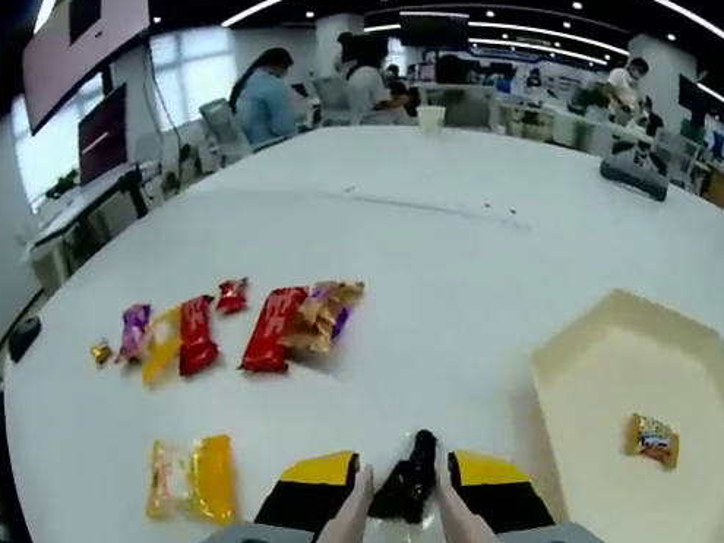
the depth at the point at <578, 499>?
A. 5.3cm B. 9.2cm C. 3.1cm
B. 9.2cm
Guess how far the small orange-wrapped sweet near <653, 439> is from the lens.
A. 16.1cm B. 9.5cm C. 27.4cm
B. 9.5cm
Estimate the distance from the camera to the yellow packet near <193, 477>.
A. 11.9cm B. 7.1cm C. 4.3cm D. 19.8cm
A. 11.9cm
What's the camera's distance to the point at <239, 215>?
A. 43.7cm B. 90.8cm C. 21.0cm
A. 43.7cm
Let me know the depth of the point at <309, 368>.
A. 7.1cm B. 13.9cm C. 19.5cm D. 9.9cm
C. 19.5cm
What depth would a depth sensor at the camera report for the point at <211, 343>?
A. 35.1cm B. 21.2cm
B. 21.2cm
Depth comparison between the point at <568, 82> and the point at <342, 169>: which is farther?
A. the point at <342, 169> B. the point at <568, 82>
B. the point at <568, 82>
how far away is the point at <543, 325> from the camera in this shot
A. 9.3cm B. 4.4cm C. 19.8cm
C. 19.8cm
